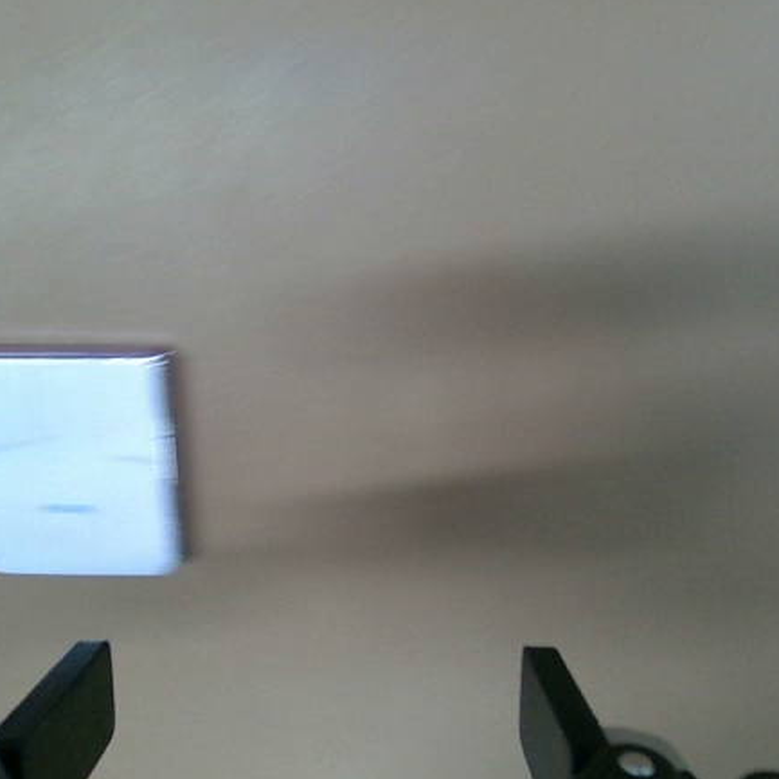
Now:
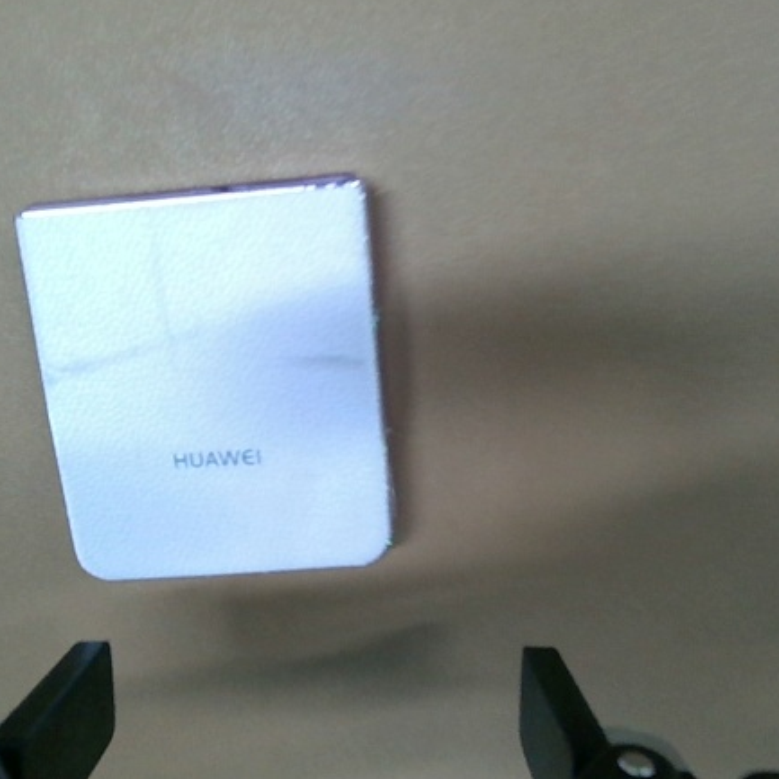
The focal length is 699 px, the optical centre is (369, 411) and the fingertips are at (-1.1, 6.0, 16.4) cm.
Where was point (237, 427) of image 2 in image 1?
[80, 492]
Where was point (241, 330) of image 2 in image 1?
[82, 437]
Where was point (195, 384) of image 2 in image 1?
[54, 466]
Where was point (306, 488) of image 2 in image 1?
[123, 529]
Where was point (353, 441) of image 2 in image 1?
[149, 504]
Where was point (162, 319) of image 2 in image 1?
[34, 427]
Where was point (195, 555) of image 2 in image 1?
[56, 564]
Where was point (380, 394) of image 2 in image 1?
[169, 477]
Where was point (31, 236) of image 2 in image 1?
out of view
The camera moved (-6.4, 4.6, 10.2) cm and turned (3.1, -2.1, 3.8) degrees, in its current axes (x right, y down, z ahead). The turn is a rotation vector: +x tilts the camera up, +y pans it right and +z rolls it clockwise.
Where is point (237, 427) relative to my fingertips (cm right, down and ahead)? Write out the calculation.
In image 1: (80, 492)
Lens distortion: small
Without the rotation = (80, 492) rotated by (-3.1, 2.1, -3.8) degrees = (114, 547)
Parallax in x = 114 - 237 = -123 px
Pixels from centre = 114 - 369 = -255 px
Depth = (focal length × move right - pixels from centre × move ahead) / parallax = (699 × (-6.4) - (-255) × 10.2) / (-123) = (-4473.6 - (-2601)) / (-123) = -1872.6 / (-123) = 15.2 cm
Right of the camera = (x - centre x) × depth / focal length = (237 - 369) × 15.2 / 699 = -2.9 cm
Down from the camera = (y - centre y) × depth / focal length = (427 - 411) × 15.2 / 699 = 0.3 cm
From the fingertips = (right, down, depth) - fingertips = (-2.9, 0.3, 15.2) - (-1.1, 6.0, 16.4) = (-1.8, -5.7, -1.2) cm
Between the fingers? no
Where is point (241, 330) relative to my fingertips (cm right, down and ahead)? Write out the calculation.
In image 1: (82, 437)
Lens distortion: small
Without the rotation = (82, 437) rotated by (-3.1, 2.1, -3.8) degrees = (114, 492)
Parallax in y = 492 - 330 = 162 px
Pixels from centre = 492 - 411 = 81 px
Depth = (focal length × move down - pixels from centre × move ahead) / parallax = (699 × 4.6 - 81 × 10.2) / 162 = (3215.4 - 826.2) / 162 = 2389.2 / 162 = 14.7 cm
Right of the camera = (x - centre x) × depth / focal length = (241 - 369) × 14.7 / 699 = -2.7 cm
Down from the camera = (y - centre y) × depth / focal length = (330 - 411) × 14.7 / 699 = -1.7 cm
From the fingertips = (right, down, depth) - fingertips = (-2.7, -1.7, 14.7) - (-1.1, 6.0, 16.4) = (-1.6, -7.7, -1.7) cm
Between the fingers? no
